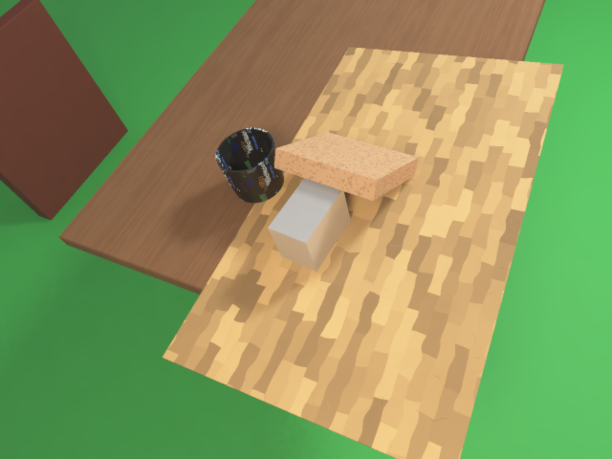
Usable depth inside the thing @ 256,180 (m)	0.075 m
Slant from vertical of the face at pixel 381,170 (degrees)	57 degrees
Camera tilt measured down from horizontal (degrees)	52 degrees
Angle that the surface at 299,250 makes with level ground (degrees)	90 degrees
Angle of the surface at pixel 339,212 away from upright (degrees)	0 degrees
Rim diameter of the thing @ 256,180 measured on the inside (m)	0.085 m
